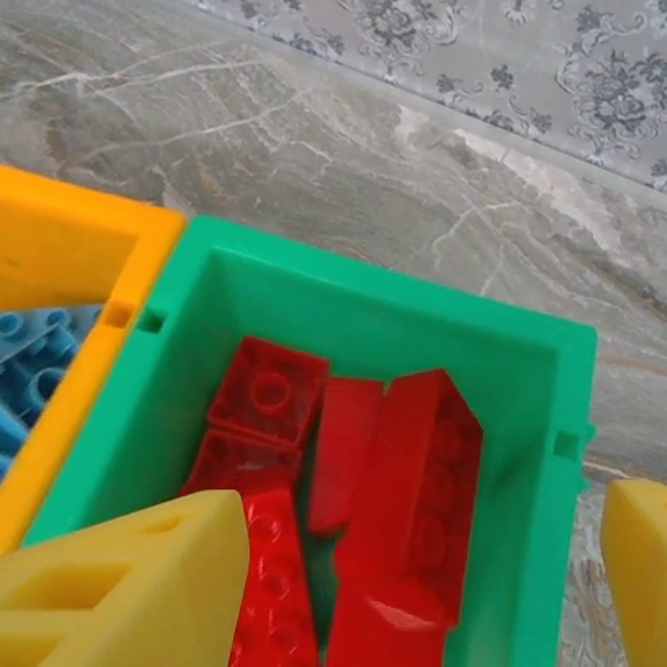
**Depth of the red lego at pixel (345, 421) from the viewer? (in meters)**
0.20 m

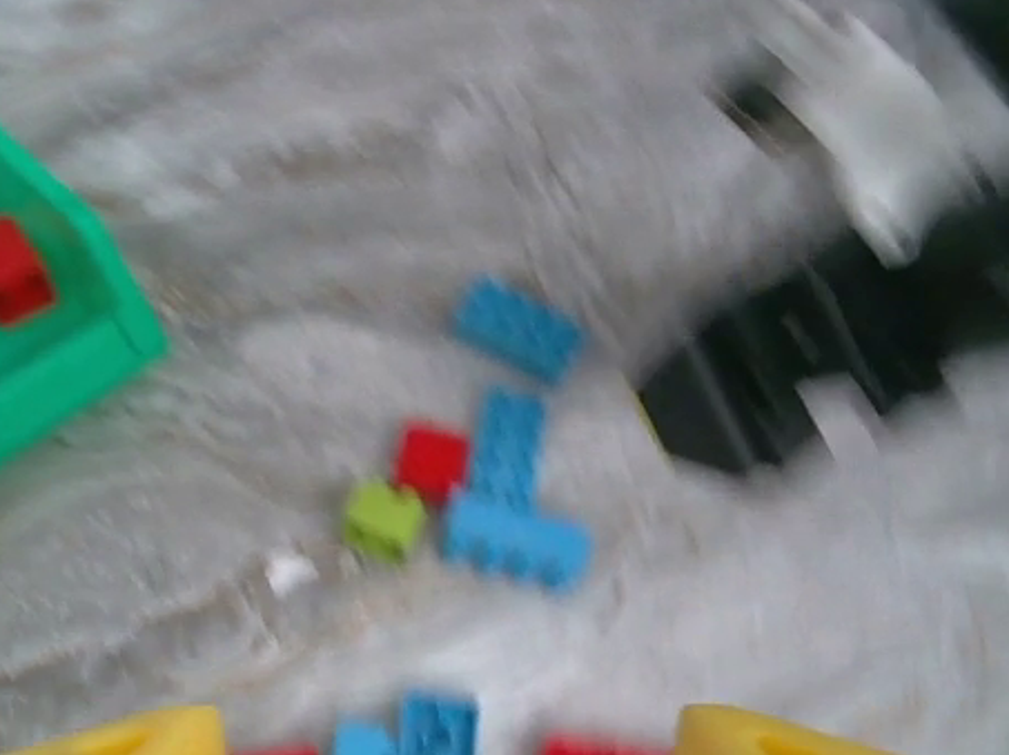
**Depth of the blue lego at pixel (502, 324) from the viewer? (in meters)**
0.44 m

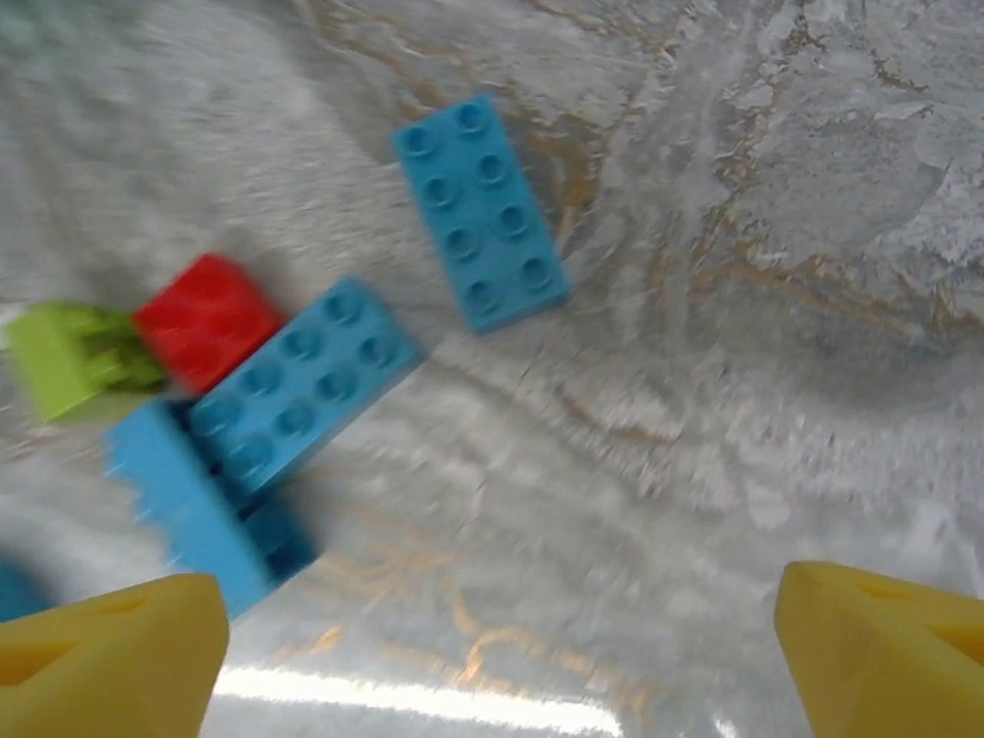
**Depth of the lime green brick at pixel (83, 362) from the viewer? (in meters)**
0.17 m

